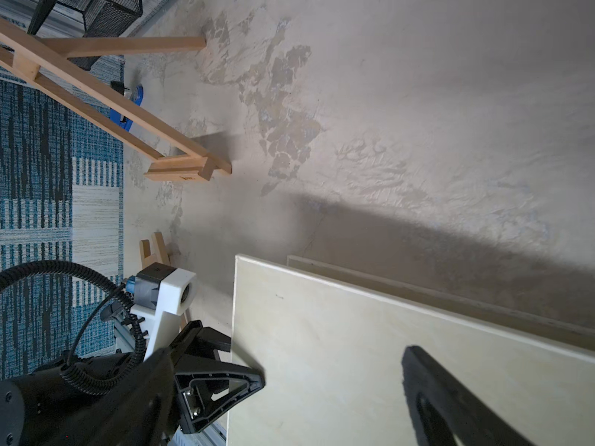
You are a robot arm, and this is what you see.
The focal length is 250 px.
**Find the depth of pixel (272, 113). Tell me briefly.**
Relative to the camera, pixel (272, 113) sits at a depth of 32.1 centimetres.

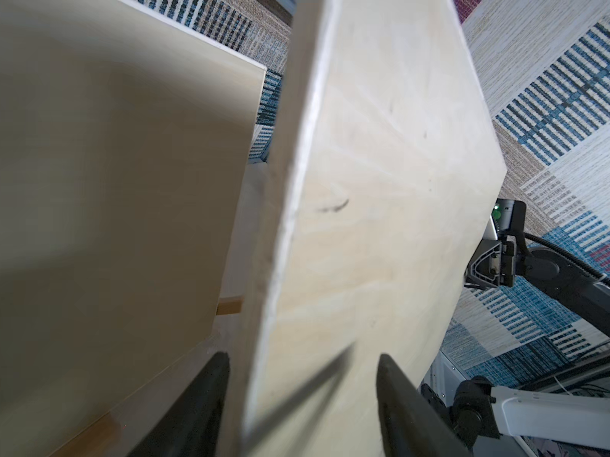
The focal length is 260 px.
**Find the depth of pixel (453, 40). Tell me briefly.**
Relative to the camera, pixel (453, 40) sits at a depth of 8.1 centimetres.

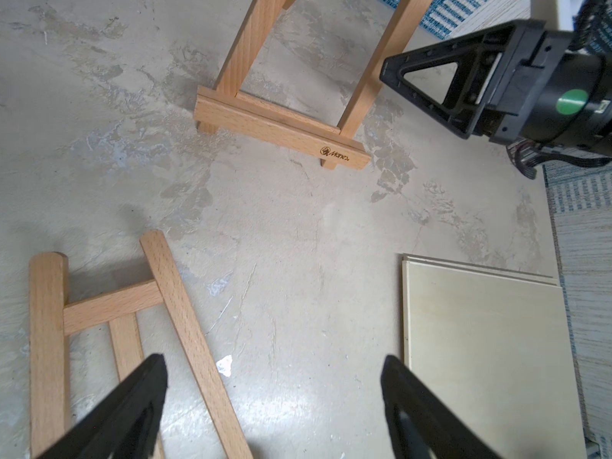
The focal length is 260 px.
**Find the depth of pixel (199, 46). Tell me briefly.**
Relative to the camera, pixel (199, 46) sits at a depth of 27.2 centimetres.

